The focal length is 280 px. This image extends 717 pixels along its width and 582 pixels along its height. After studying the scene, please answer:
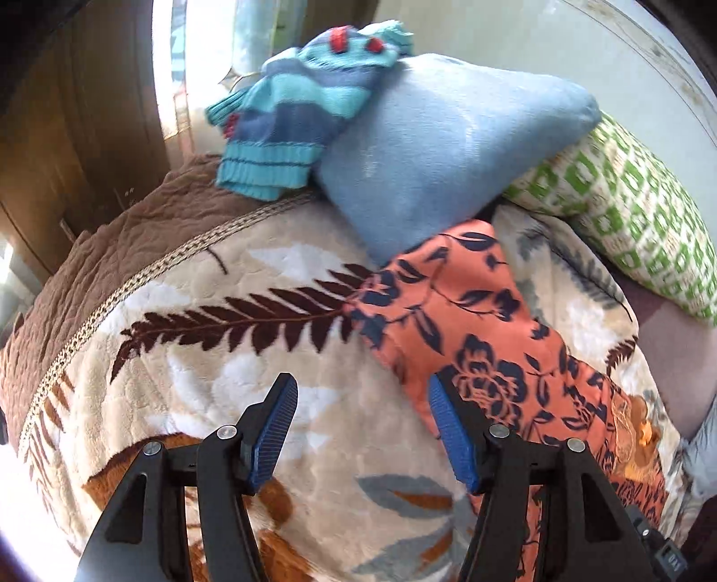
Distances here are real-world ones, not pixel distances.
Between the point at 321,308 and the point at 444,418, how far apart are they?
139 mm

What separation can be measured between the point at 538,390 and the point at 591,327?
0.22 m

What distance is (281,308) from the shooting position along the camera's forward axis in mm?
203

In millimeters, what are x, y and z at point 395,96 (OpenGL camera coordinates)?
(36, 209, -227)

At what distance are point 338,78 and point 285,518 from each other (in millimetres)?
361

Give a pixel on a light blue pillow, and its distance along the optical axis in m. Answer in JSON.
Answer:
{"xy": [448, 143], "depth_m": 0.219}

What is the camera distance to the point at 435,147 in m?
0.22

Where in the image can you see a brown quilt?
[112,241]

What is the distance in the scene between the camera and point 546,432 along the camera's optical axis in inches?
6.67

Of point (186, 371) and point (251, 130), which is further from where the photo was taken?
point (251, 130)

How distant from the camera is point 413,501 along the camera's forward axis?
0.15 meters

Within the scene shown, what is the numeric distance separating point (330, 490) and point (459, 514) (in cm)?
9.7

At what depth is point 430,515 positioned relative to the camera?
0.487 feet

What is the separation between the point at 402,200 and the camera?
0.754 ft

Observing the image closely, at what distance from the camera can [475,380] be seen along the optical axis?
0.611 ft

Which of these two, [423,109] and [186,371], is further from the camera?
[423,109]

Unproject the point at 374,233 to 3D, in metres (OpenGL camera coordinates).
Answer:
(0.012, 0.059, -0.237)

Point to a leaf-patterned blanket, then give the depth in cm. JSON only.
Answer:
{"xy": [201, 367], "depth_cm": 16.4}

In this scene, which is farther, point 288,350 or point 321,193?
point 321,193

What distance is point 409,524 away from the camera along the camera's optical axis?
142mm

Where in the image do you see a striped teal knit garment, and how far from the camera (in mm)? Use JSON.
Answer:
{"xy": [295, 112], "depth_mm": 210}
